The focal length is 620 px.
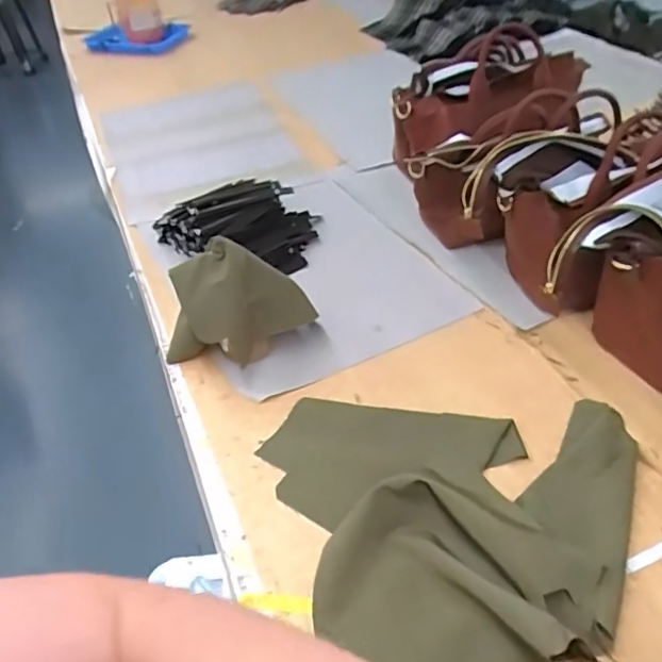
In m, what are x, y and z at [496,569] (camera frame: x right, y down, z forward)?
(0.150, 0.217, 0.562)

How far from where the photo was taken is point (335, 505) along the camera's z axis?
0.65 meters

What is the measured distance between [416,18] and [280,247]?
924mm

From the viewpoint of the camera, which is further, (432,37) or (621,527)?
(432,37)

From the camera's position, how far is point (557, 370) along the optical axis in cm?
76.5

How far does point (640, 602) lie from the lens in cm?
55.3

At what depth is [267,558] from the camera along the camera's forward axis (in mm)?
614

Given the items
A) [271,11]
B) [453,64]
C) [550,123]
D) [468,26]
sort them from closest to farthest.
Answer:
1. [550,123]
2. [453,64]
3. [468,26]
4. [271,11]

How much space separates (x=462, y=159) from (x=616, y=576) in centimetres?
54.1

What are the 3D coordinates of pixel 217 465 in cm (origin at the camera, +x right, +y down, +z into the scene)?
(-12.6, 15.0, 69.0)

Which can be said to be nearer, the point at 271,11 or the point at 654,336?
the point at 654,336

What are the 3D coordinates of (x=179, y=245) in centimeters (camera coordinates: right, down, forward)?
(-24.6, -13.9, 100.5)

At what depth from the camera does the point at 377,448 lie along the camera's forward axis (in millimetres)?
700

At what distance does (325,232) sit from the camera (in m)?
1.02

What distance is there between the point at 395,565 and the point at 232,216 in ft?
1.90

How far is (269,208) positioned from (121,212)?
1.029 ft

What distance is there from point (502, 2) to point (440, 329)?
3.805 feet

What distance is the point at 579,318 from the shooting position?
2.711 feet

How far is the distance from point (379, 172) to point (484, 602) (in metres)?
0.80

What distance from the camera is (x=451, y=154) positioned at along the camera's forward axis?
83.5 cm

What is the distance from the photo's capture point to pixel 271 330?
2.595 feet

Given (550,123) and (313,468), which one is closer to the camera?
(313,468)

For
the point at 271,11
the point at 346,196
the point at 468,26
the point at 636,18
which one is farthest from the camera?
the point at 636,18
